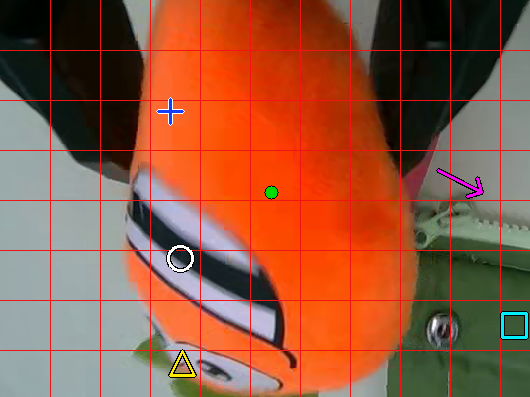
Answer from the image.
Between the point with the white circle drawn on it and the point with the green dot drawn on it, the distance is 2.2 centimeters.
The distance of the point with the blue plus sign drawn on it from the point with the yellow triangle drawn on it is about 6.1 centimeters.
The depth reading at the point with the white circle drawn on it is 7.2 centimeters.
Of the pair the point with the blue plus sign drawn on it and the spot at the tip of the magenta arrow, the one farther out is the spot at the tip of the magenta arrow.
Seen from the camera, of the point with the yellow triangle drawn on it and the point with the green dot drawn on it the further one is the point with the yellow triangle drawn on it.
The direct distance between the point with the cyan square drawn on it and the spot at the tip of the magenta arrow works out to 5.2 centimeters.
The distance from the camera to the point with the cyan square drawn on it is 14.8 centimeters.
